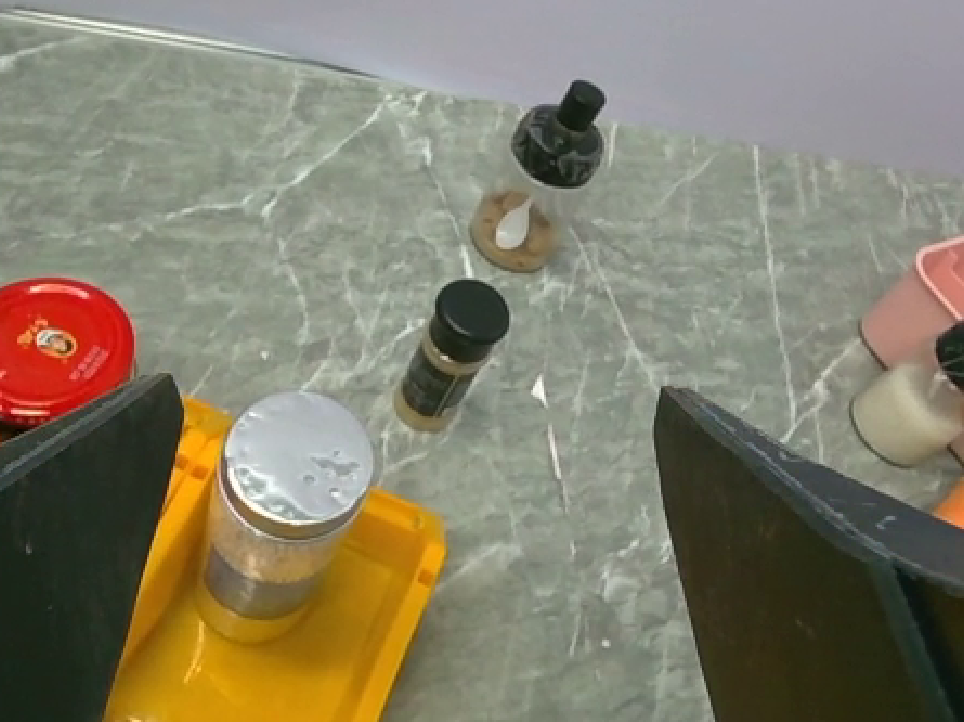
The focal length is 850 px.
Measure the width of the black-capped bottle @ (555, 148) from the image. I need it in millimeters. Roughly is fine. Just the number.
=> 57
I want to know how far the black-capped bottle @ (555, 148) is from the camera. I need it in millimeters. Roughly is fine. Just the number.
=> 539
Do you know how wide the silver-topped jar @ (295, 467) is (millimeters)? Roughly is fine. Just the number.
=> 54
How far apart are the silver-topped jar @ (295, 467) and the black-capped bottle @ (555, 148) in real space, point to point (millimeters)? Roughly is fine. Just the number.
=> 302
